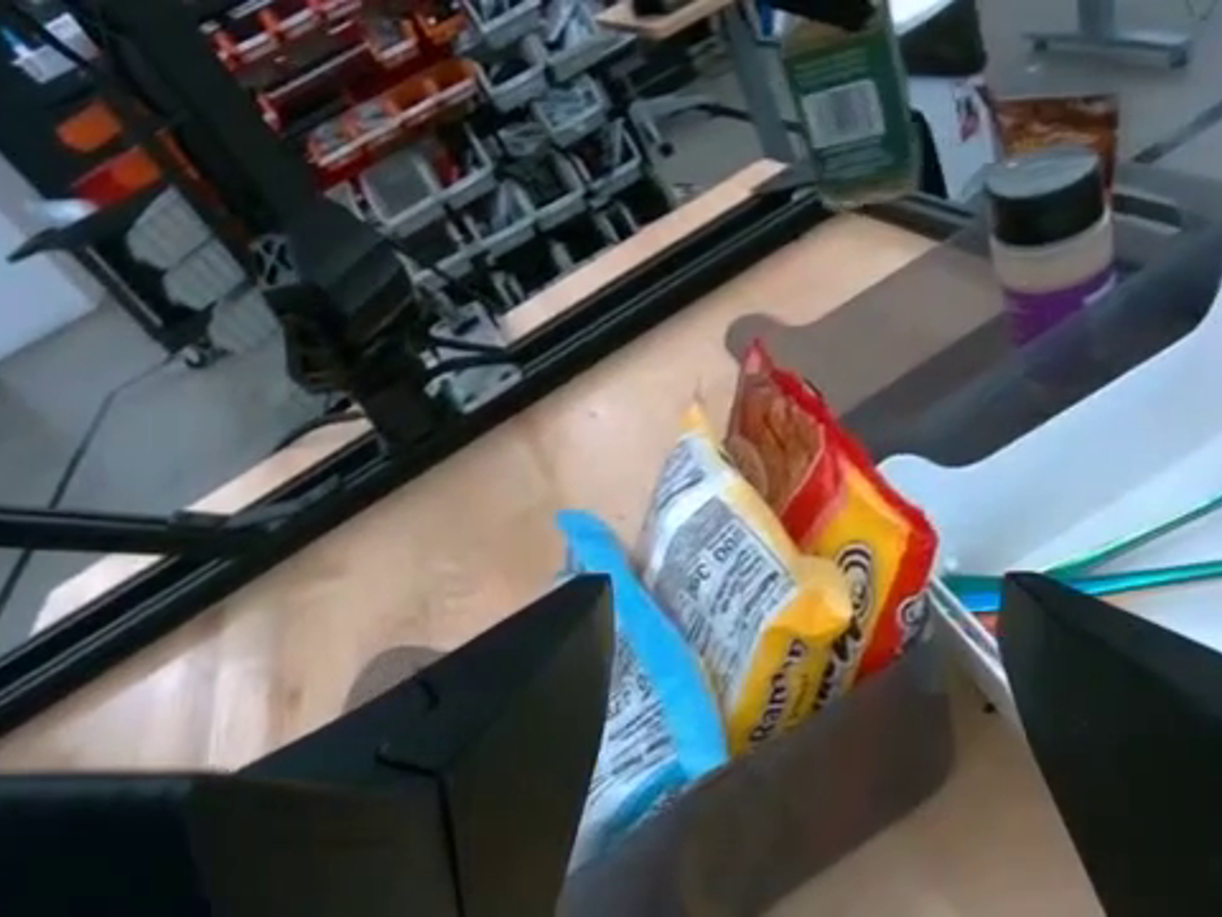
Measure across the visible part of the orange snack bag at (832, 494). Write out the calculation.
Real span ~ 9.5 cm
Edge pixels: (789, 371), (890, 660)
Span in the image = sqrt((890 - 789)**2 + (660 - 371)**2) = 306 px
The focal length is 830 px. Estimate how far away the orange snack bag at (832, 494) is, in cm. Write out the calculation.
Distance from the camera = focal length * real span / span in the image = 830 * 9.5 / 306 = 25.8 cm
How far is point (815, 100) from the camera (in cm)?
32.2
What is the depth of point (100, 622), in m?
0.585
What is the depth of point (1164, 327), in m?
0.316
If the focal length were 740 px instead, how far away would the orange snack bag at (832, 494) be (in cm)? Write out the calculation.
Distance from the camera = focal length * real span / span in the image = 740 * 9.5 / 306 = 23.0 cm
